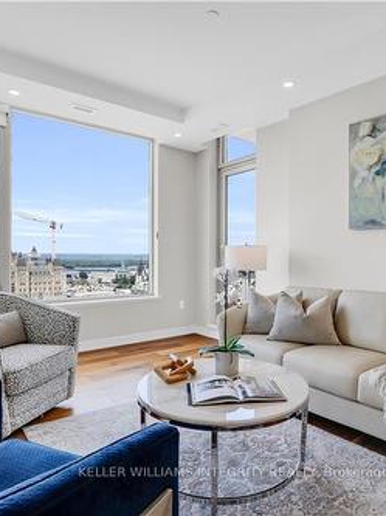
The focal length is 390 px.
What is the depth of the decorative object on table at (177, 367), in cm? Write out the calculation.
Edges: (153, 370), (196, 370)
Physical size: about 23.5 cm
Size in pixels = 196 - 153 = 43 px
Depth = focal length * physical size / size in pixels = 390 * 23.5 / 43 = 213.1 cm
